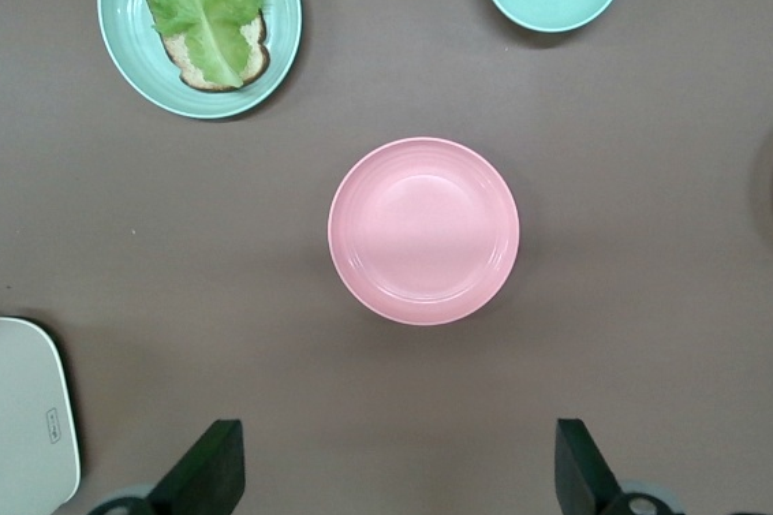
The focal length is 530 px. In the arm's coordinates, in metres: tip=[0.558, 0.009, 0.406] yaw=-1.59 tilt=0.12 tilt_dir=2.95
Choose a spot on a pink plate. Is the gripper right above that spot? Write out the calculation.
Pink plate: at (422, 228)
Where the gripper would land: (432, 212)
Offset right in the picture ≈ -0.011 m
Offset up in the picture ≈ -0.017 m
Picture right, in the arm's axes = (cos(yaw), sin(yaw)) = (cos(-1.59), sin(-1.59)) = (-0.019, -1.000)
Picture up, in the arm's axes = (-sin(yaw), cos(yaw)) = (1.000, -0.019)
Move = offset right * picture right + offset up * picture up = -0.011 * (-0.019, -1.000) + (-0.017) * (1.000, -0.019) = (-0.017, 0.011) m
New position = tip + move = (0.558, 0.009) + (-0.017, 0.011) = (0.541, 0.020) m
Distance to move = sqrt((-0.017)^2 + 0.011^2) = 0.02025 m
Lined up (within 0.02 m)? 0.02025 >= 0.02, so no
